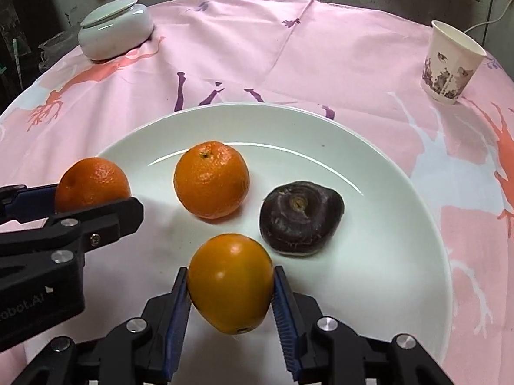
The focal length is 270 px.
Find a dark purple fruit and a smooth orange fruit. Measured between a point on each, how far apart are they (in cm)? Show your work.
Dark purple fruit: pixel (300, 218), depth: about 14.0 cm
Smooth orange fruit: pixel (230, 283), depth: about 10.1 cm
Offset in the image plane: about 4.4 cm
Depth offset = 14.0 - 10.1 = 3.9 cm
Distance = sqrt(offset in the image plane^2 + depth offset^2) = sqrt(4.4^2 + 3.9^2) = 5.9 cm
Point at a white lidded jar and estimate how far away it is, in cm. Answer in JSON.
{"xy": [116, 28], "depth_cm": 32.8}
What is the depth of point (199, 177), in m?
0.149
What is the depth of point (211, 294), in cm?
10.3
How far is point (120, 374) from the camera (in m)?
0.053
